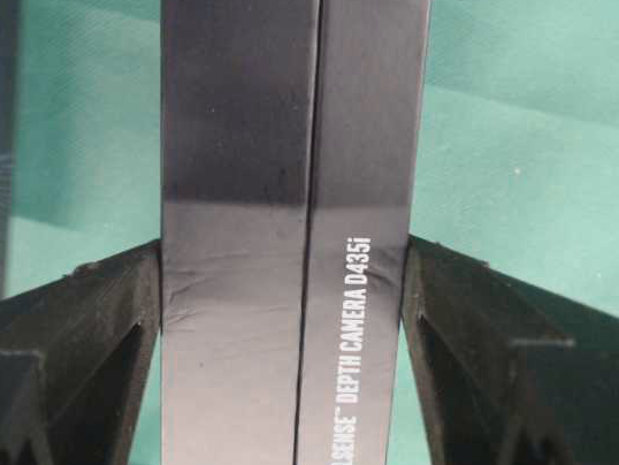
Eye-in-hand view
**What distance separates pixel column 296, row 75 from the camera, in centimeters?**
~13.3cm.

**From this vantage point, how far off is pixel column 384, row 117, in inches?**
~5.4in.

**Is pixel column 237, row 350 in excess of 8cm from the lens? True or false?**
True.

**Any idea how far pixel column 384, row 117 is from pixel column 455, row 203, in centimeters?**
~13.5cm.

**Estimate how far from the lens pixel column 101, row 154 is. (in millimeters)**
~274mm.

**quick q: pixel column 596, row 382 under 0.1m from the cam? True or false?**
True.

